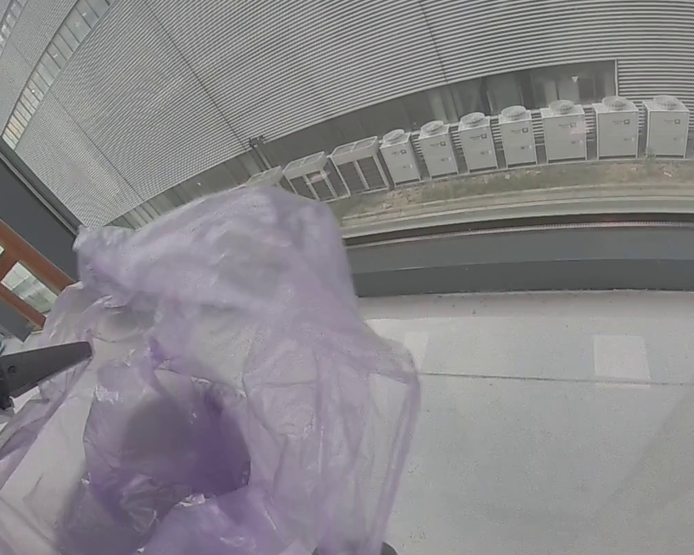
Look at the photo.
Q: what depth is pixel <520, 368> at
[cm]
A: Roughly 38 cm.
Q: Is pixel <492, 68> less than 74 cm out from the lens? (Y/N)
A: Y.
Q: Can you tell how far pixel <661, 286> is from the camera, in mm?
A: Roughly 362 mm.
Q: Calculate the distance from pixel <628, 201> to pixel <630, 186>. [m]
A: Roughly 0.02 m.
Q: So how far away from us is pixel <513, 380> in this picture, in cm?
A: Roughly 38 cm.
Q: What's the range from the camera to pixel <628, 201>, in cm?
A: Roughly 39 cm.
